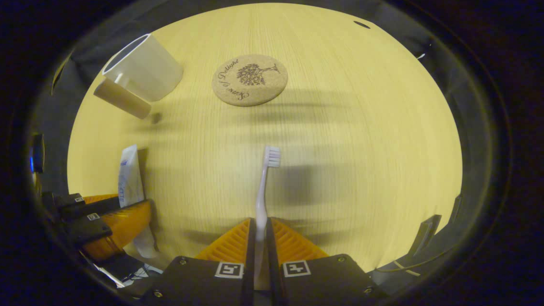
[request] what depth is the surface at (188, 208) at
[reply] The surface at (188, 208) sits about 124 mm away.
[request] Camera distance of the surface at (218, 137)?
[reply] Roughly 137 mm.
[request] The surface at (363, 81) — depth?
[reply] Maybe 152 mm.
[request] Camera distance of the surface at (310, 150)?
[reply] Looks like 136 mm.
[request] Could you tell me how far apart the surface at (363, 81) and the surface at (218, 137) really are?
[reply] ~190 mm
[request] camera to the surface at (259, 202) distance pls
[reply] Its depth is about 126 mm.
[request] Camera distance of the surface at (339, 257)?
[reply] It's 62 mm away.
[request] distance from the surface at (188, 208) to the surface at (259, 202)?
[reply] They're about 71 mm apart.
